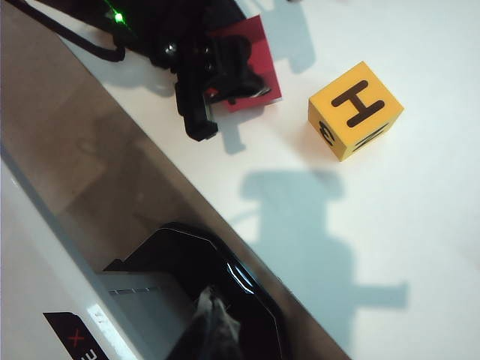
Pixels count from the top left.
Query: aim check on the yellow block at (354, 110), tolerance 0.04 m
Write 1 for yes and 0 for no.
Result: 0
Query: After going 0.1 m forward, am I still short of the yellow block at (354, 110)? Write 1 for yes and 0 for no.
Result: 1
